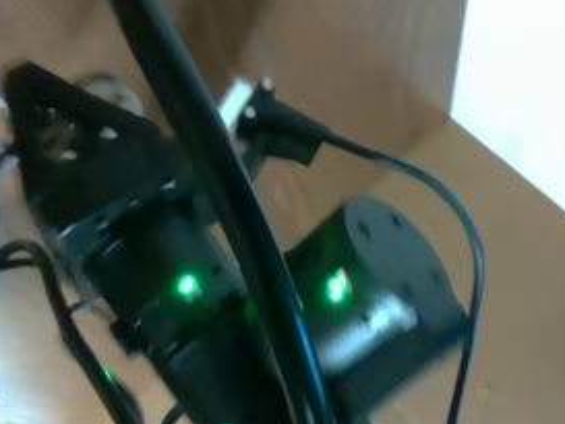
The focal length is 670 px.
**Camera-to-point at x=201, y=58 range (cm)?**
59.2 centimeters

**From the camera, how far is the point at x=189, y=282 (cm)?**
27.2 centimeters

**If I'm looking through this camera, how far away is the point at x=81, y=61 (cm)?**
50.3 centimeters

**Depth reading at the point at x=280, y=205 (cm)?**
92.5 centimeters

